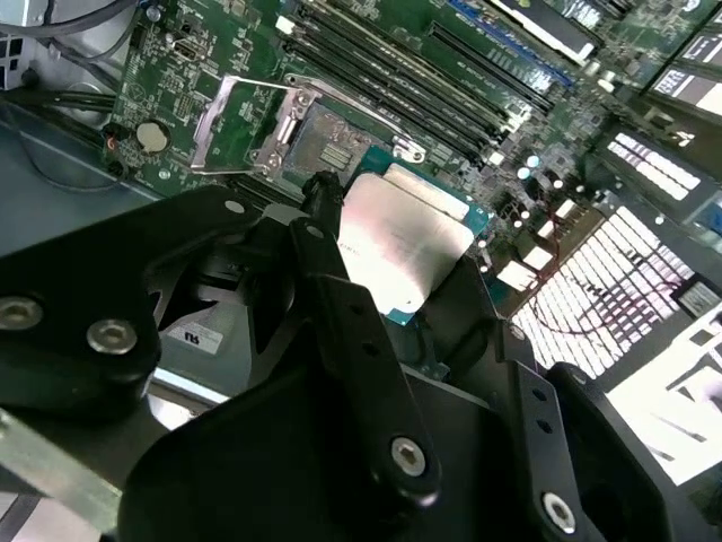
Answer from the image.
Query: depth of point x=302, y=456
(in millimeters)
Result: It's 63 millimeters away.
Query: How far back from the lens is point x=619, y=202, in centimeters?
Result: Roughly 27.6 centimeters from the viewpoint.
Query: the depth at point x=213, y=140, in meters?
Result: The camera is 0.303 meters from point x=213, y=140.
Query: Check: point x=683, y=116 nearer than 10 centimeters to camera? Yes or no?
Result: No.
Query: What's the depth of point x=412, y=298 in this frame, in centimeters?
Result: 15.6 centimeters or so.
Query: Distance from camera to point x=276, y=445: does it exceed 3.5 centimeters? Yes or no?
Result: Yes.
